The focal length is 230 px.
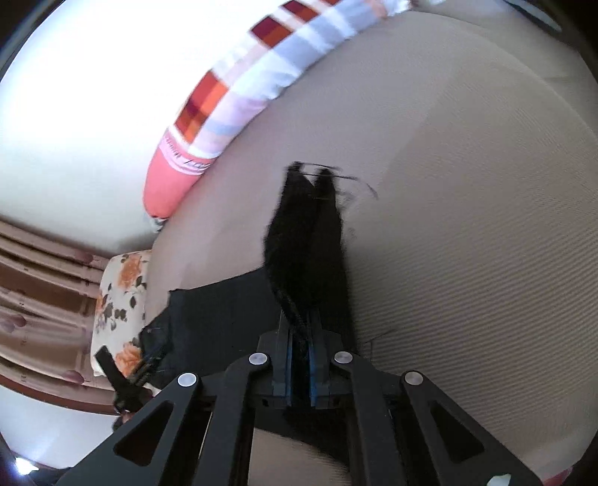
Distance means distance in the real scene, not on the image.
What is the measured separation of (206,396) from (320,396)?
0.037 metres

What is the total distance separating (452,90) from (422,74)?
4.8cm

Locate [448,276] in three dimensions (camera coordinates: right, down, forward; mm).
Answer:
(102, 15, 132)

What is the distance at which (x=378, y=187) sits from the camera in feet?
0.613

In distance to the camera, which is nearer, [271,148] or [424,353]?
[424,353]

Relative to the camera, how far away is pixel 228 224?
14.31 inches

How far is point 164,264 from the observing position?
635mm

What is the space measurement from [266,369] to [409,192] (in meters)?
0.163

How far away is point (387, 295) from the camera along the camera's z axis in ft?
0.526

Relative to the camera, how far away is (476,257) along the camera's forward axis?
120 mm

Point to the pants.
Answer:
(307, 239)

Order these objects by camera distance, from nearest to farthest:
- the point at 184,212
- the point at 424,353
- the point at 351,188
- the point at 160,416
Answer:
the point at 160,416 → the point at 424,353 → the point at 351,188 → the point at 184,212

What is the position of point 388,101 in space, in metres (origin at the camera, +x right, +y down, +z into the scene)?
(0.098, -0.165, 0.196)

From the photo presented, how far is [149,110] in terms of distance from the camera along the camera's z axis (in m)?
0.421

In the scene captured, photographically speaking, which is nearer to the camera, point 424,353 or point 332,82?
point 424,353

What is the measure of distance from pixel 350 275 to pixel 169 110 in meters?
0.584

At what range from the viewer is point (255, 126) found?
0.403 m

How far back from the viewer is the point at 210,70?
0.319 meters
